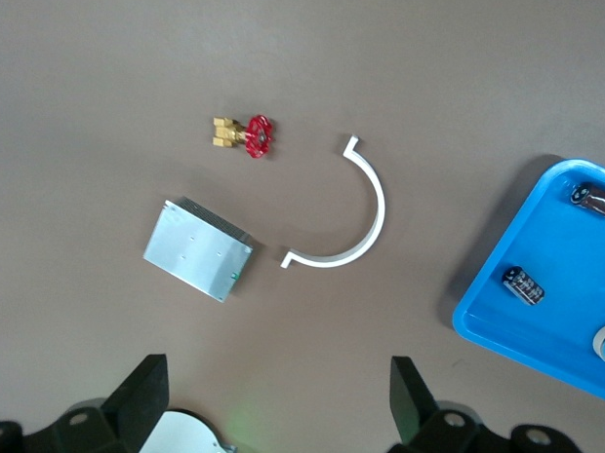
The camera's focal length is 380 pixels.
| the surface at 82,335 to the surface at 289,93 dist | 21 inches |
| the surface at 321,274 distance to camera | 21 inches |
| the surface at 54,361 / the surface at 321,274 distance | 20 inches |
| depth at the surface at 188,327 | 24 inches |
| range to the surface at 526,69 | 17 inches |
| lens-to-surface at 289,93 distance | 19 inches |
